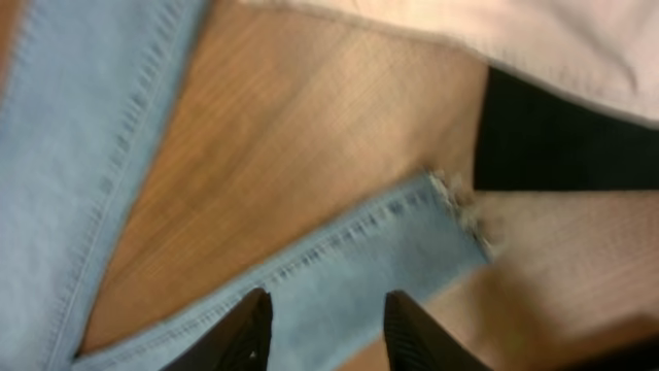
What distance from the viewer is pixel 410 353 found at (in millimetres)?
70

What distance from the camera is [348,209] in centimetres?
25.9

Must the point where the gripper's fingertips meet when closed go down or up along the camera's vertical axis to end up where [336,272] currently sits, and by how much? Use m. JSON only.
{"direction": "down", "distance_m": 0.038}

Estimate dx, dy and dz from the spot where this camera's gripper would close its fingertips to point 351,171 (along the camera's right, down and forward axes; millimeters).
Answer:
(19, -44, 156)

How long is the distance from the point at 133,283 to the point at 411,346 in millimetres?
374

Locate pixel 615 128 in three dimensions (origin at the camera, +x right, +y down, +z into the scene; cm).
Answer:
(16.9, -3.3, 19.3)

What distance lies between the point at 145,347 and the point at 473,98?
0.42 m

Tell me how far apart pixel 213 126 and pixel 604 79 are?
10.26 inches

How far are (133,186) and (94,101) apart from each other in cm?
8.3

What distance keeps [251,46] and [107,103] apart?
0.501 ft

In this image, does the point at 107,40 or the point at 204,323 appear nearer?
the point at 107,40

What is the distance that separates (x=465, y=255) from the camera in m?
0.24

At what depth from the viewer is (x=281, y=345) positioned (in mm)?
310

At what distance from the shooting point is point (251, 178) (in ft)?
0.91

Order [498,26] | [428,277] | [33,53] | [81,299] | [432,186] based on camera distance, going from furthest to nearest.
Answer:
[81,299], [33,53], [428,277], [432,186], [498,26]

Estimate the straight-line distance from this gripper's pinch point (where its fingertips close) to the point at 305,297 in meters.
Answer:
0.20

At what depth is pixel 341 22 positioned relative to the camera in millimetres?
222

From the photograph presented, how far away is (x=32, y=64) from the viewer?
1.008 feet

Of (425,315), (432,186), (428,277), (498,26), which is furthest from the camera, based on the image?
(428,277)

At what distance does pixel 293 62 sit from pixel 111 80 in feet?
0.56

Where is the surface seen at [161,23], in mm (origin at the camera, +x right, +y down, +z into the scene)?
(-129, -126, 259)

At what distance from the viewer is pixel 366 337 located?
0.29m

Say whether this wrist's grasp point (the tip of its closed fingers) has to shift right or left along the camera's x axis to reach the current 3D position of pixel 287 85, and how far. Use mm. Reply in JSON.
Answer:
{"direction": "left", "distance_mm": 28}

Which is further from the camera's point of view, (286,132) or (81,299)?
(81,299)

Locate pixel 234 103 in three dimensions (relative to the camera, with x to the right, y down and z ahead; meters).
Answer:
(-0.072, -0.063, 0.262)

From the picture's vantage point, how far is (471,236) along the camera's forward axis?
238 millimetres
